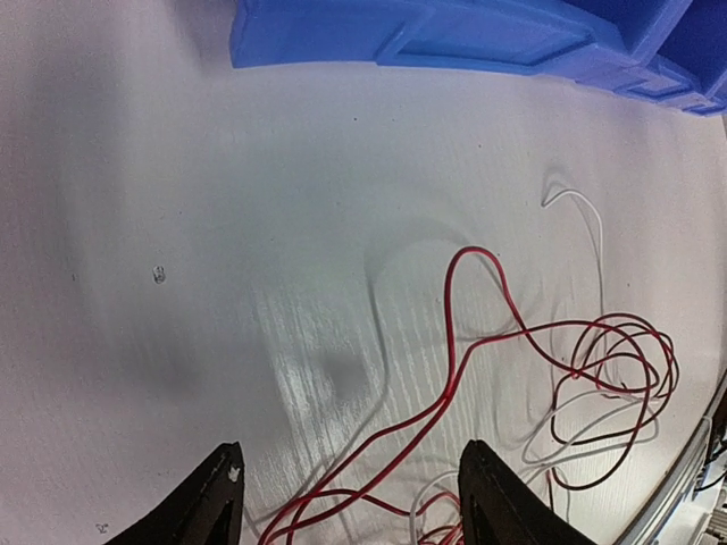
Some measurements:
Please estimate how far the surface at [611, 483] lies from the surface at [304, 343].
=> around 27.1 centimeters
Order the surface at [15, 307] and the surface at [489, 195] by distance to the camera: which is closest?
=> the surface at [15, 307]
From where this photo was taken, how far away is the surface at [611, 483]?
=> around 21.5 centimeters
Do you think the surface at [304, 343] or the surface at [435, 15] is closer to the camera?
=> the surface at [435, 15]
Depth estimate for the surface at [342, 288], please.
=> around 12.3 centimeters
Is the surface at [26, 379] less than 5 centimeters from the camera?
=> no
Find the distance between the surface at [342, 288] and the surface at [15, 307].
=> around 10.2 centimeters
